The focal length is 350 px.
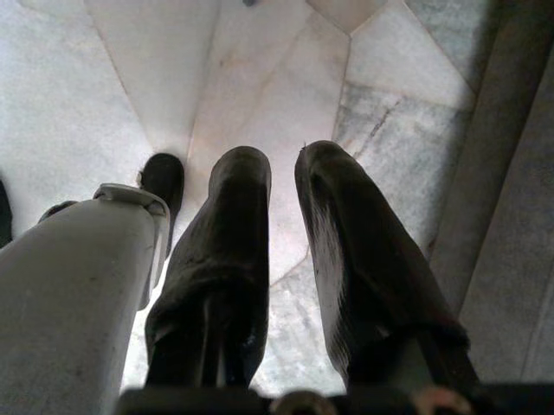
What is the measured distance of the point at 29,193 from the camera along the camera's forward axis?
0.606 metres

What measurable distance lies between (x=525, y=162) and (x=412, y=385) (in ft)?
1.797

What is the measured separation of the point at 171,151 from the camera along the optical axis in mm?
628

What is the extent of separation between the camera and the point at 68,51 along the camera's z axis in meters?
0.590

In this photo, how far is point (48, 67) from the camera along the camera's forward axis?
0.589 meters

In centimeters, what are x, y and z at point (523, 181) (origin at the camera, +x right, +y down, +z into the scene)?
(35.2, -3.0, 50.1)

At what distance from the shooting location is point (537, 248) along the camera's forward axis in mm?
457

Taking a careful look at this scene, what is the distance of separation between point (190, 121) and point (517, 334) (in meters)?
0.590

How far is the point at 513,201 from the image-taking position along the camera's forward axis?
51.1cm

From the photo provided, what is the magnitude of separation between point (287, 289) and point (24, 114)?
0.568 metres

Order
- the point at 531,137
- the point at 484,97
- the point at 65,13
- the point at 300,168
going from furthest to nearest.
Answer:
the point at 484,97, the point at 65,13, the point at 531,137, the point at 300,168

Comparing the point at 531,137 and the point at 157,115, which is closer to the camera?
the point at 531,137

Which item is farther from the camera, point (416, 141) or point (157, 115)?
point (416, 141)

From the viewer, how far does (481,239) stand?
570 millimetres

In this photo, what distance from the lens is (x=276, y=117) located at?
25.63 inches

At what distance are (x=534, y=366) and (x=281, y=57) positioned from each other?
595mm

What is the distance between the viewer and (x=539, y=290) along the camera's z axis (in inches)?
17.32

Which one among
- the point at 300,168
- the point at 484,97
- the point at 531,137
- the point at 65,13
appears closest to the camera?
the point at 300,168

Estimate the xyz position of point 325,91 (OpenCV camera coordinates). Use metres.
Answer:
(0.090, -0.210, 0.662)

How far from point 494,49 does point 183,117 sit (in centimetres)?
60.4

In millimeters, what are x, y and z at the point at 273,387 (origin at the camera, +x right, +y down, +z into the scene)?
(-7, 394, 743)

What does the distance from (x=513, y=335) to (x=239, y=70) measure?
0.587 m

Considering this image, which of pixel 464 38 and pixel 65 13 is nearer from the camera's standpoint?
pixel 65 13
